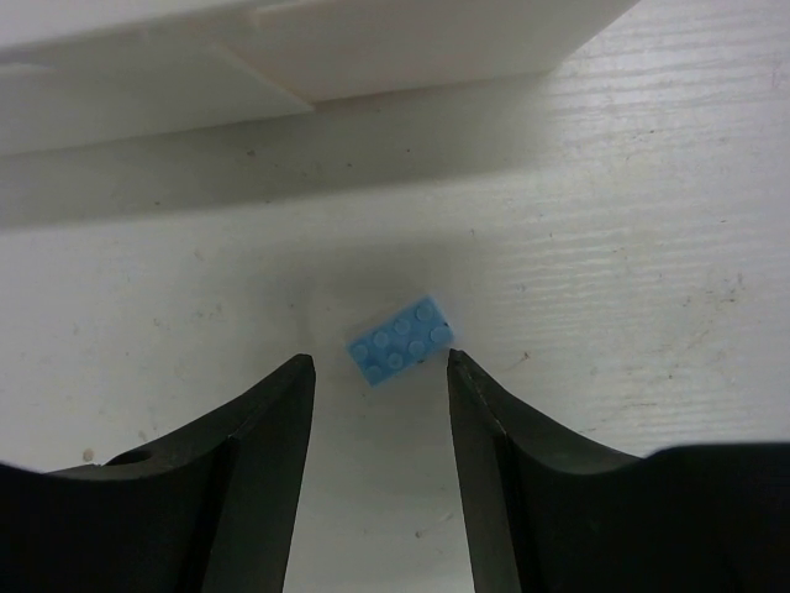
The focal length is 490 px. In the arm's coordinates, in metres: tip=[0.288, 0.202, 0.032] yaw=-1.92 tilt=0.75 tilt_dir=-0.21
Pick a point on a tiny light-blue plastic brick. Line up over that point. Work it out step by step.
Tiny light-blue plastic brick: pixel (415, 332)
Where the gripper would land: (384, 357)
Gap right in the picture ≈ 0.010 m
Gap up in the picture ≈ 0.008 m
Picture right, in the arm's axes = (cos(yaw), sin(yaw)) = (cos(-1.92), sin(-1.92)) = (-0.342, -0.940)
Picture up, in the arm's axes = (-sin(yaw), cos(yaw)) = (0.940, -0.342)
Move = gap right × picture right + gap up × picture up = 0.010 × (-0.342, -0.940) + 0.008 × (0.940, -0.342) = (0.004, -0.012) m
Goal = tip + move = (0.288, 0.202) + (0.004, -0.012) = (0.292, 0.190) m
Length of the move = √(0.004² + (-0.012)²) = 0.013 m
Lined up before moving (within 0.02 m)? 0.013 < 0.02, so yes
